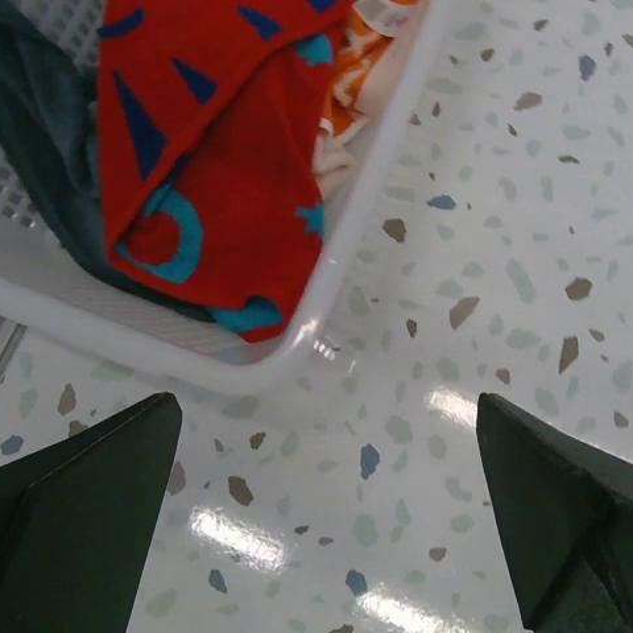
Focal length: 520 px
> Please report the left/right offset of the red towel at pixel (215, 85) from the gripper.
6.9 centimetres to the left.
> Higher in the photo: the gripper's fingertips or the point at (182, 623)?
The gripper's fingertips.
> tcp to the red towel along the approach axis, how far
About 21.4 centimetres.
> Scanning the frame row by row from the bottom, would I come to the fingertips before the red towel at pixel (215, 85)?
Yes.
